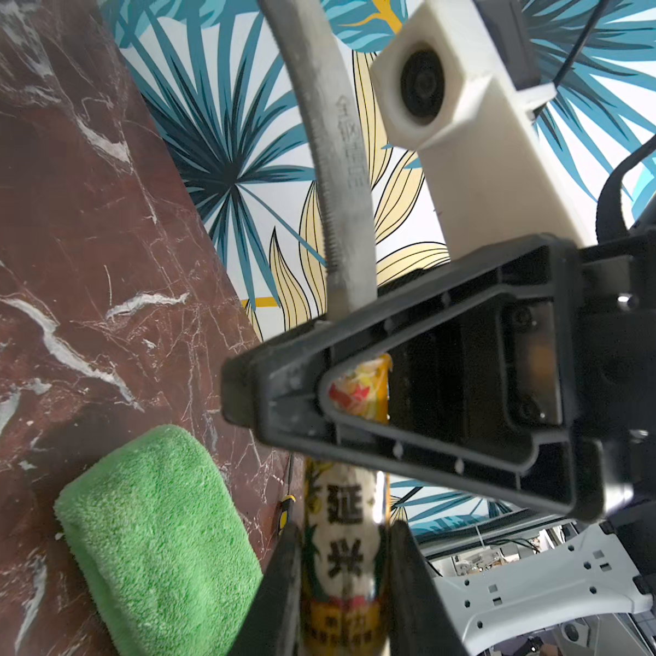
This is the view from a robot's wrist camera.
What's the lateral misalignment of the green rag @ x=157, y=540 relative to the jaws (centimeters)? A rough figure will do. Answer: 10 cm to the left
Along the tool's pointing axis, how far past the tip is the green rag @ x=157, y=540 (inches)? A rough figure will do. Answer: 3 in
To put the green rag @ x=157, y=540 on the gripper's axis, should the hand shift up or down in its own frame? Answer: down
